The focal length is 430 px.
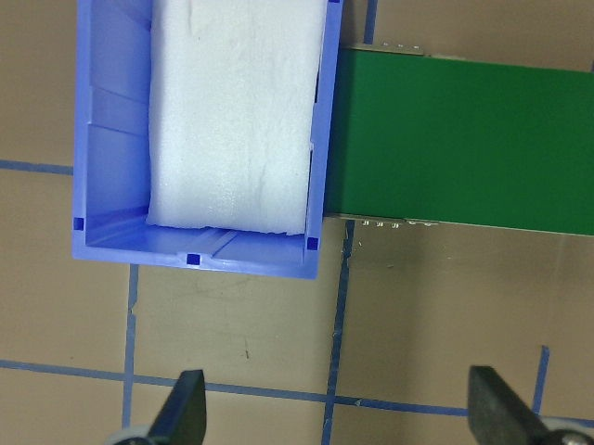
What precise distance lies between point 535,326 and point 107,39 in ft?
1.760

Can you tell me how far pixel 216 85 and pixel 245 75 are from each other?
3.1cm

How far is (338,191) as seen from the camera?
0.418m

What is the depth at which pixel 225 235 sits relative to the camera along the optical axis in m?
0.446

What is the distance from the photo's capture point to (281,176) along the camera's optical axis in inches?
17.75

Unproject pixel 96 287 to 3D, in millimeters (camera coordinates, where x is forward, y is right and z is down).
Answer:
(507, -244, 77)

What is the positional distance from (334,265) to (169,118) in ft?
0.786

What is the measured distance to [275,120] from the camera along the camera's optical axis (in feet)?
1.459

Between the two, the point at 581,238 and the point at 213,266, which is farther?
the point at 581,238

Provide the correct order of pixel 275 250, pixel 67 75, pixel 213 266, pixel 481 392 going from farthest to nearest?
1. pixel 67 75
2. pixel 275 250
3. pixel 213 266
4. pixel 481 392

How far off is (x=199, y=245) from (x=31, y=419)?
0.354 meters

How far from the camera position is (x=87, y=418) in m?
0.528

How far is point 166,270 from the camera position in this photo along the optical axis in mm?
503

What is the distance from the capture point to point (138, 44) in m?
0.428

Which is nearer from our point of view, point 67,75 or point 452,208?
point 452,208

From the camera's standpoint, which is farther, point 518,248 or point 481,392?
point 518,248

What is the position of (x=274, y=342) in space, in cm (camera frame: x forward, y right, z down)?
(51.1, -3.6, 14.2)

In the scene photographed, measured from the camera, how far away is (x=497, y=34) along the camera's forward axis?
45.8 centimetres

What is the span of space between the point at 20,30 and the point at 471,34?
1.592ft

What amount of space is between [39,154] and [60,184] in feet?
0.132

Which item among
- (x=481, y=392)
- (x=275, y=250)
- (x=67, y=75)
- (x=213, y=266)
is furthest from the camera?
(x=67, y=75)

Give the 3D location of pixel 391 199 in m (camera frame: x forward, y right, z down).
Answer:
(0.418, 0.083, -0.021)

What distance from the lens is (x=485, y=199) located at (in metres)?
0.417
